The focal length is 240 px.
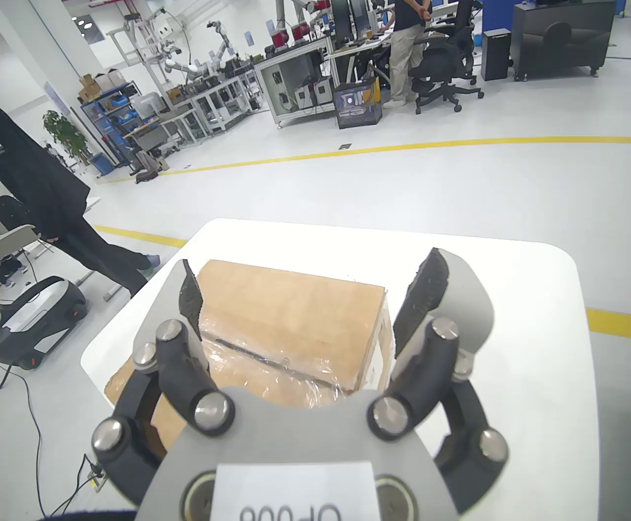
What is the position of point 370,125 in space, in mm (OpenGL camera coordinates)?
(684, 1358, -2473)

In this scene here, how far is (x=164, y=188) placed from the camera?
3.038 metres

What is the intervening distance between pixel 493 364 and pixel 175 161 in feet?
14.813

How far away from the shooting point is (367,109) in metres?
2.419

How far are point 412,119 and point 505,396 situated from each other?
8.492ft

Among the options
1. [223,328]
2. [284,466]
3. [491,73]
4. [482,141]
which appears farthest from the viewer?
[491,73]

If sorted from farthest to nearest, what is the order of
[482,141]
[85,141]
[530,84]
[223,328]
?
[85,141]
[530,84]
[482,141]
[223,328]

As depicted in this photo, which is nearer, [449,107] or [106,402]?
[106,402]

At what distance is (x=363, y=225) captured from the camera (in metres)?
1.457

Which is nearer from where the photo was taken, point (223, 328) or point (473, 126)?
point (223, 328)

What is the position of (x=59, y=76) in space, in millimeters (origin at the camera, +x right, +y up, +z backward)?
(-4720, 3379, -3994)

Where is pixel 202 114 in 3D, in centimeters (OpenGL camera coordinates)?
(-185.6, 245.9, -413.2)

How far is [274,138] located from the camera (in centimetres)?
301.8

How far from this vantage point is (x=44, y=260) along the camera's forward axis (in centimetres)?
281.9

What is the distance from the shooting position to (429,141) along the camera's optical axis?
1.875 m

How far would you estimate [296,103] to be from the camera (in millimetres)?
3210

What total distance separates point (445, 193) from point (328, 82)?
7.322 feet

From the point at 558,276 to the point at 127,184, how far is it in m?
4.843

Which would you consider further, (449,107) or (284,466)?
(449,107)

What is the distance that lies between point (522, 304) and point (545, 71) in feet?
10.860

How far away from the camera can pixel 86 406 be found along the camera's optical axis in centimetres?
118.0

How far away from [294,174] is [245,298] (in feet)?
6.719

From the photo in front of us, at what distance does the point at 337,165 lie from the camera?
2068 millimetres
